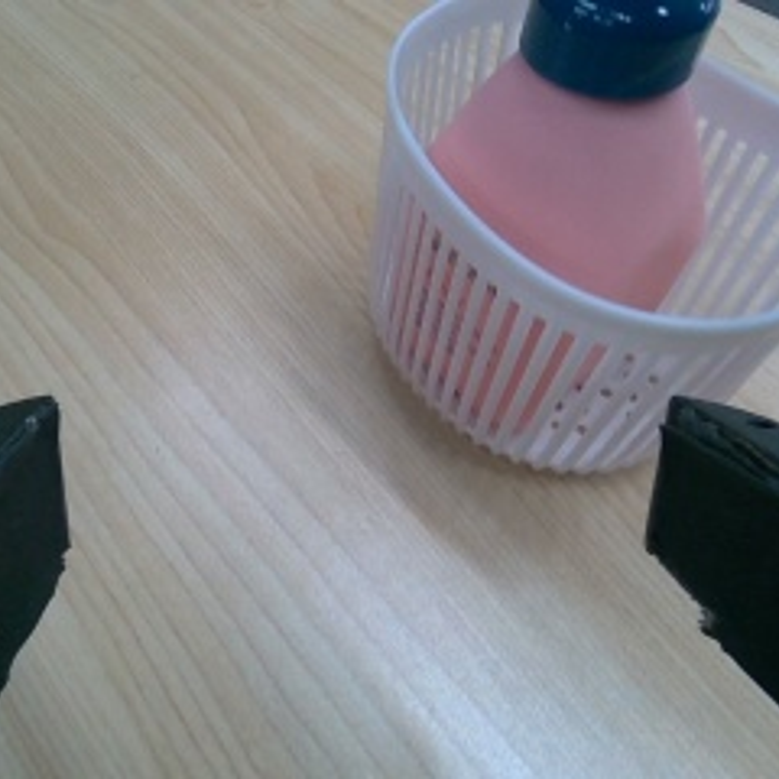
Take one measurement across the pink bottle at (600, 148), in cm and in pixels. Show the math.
Physical span ≈ 6.3 cm
Edge pixels: (437, 139), (699, 155)
Span in pixels = √((699 − 437)² + (155 − 139)²) = 262 px
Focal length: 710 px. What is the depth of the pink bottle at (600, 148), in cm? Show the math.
Distance from the camera = focal length × physical span / span in pixels = 710 × 6.3 / 262 = 17.1 cm
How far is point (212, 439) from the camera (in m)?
0.240
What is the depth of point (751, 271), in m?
0.201
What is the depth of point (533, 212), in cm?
16.7
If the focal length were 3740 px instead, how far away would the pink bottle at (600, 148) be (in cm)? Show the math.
Distance from the camera = focal length × physical span / span in pixels = 3740 × 6.3 / 262 = 89.9 cm
